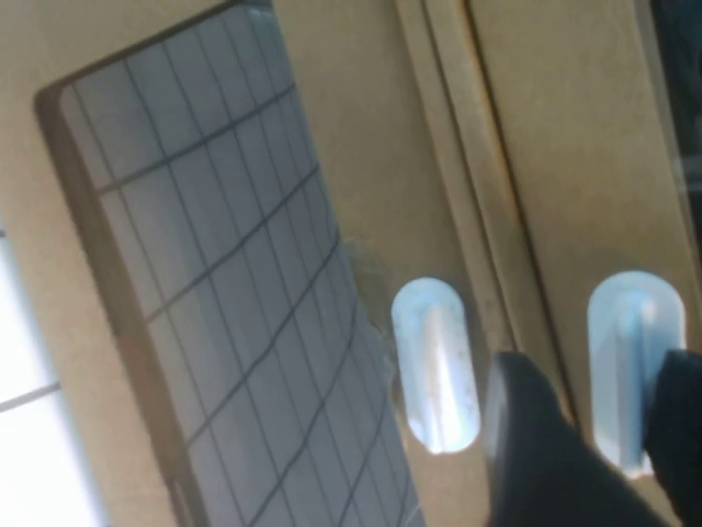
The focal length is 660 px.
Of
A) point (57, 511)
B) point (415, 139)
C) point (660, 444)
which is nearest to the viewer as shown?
point (660, 444)

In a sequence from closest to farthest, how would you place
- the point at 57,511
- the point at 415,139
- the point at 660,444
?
the point at 660,444 < the point at 415,139 < the point at 57,511

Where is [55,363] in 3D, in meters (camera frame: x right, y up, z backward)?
(-0.084, -0.027, -0.195)

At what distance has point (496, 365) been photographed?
110mm

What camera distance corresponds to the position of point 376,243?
147 mm

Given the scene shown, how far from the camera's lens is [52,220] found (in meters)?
0.181

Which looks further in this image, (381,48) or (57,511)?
(57,511)

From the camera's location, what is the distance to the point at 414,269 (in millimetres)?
146

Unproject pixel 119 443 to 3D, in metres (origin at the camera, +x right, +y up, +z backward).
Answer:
(-0.064, -0.049, -0.191)

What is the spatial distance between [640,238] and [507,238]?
24 millimetres

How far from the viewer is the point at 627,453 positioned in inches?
4.89

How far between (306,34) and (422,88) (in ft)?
0.090

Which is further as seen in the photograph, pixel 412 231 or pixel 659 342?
pixel 412 231

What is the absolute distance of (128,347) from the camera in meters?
0.183

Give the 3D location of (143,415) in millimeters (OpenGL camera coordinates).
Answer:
(-55, -40, -185)

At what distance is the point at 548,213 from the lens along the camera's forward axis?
0.129 metres

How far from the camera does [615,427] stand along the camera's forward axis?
0.410ft

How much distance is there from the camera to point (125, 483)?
194 millimetres

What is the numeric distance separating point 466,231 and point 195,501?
115 mm

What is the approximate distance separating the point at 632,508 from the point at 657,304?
60 mm

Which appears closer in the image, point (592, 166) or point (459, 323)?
point (592, 166)

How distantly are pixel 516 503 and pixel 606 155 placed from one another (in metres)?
0.075

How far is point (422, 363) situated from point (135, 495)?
101 millimetres
